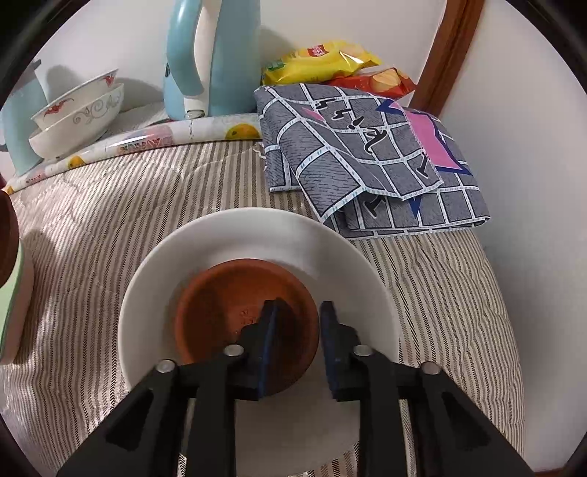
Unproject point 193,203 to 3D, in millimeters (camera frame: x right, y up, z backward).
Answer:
(-94, 42, -183)

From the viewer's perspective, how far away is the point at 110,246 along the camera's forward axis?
145 millimetres

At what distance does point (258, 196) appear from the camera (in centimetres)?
19.9

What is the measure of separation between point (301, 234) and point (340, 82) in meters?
0.277

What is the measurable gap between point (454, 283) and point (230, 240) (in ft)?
0.681

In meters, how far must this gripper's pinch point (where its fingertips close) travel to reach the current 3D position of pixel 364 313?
0.041

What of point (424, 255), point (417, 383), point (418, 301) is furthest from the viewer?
point (424, 255)

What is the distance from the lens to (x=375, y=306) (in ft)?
0.327

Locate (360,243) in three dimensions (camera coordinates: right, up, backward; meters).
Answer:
(0.052, 0.005, -0.187)

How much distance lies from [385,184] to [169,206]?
19.6cm

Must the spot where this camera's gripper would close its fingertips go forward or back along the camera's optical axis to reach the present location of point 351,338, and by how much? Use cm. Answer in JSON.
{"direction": "back", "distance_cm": 4.2}

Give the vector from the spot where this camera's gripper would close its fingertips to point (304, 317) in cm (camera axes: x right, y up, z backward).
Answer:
(0.2, 0.2, 1.8)

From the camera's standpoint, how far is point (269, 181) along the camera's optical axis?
0.659 ft

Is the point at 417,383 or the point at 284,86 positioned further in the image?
the point at 284,86

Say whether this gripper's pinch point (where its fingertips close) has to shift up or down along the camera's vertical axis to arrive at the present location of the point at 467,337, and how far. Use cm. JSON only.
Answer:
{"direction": "down", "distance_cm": 4.5}

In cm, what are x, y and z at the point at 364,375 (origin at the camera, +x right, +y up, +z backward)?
(2.3, -4.4, -6.7)

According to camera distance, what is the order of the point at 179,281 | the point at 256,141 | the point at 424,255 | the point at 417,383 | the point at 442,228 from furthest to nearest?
the point at 256,141 > the point at 442,228 > the point at 424,255 > the point at 179,281 > the point at 417,383

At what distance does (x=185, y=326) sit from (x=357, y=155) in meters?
0.189

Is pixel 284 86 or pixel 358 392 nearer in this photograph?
pixel 358 392

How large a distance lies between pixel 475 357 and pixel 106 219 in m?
0.372

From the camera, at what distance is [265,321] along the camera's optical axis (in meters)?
0.099

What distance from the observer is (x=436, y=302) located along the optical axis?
16.9 centimetres

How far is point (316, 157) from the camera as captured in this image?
150 mm

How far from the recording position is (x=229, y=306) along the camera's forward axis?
0.121m

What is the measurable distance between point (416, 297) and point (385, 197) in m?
0.100

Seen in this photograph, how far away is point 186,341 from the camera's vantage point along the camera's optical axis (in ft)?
0.312

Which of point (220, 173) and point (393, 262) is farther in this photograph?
point (220, 173)
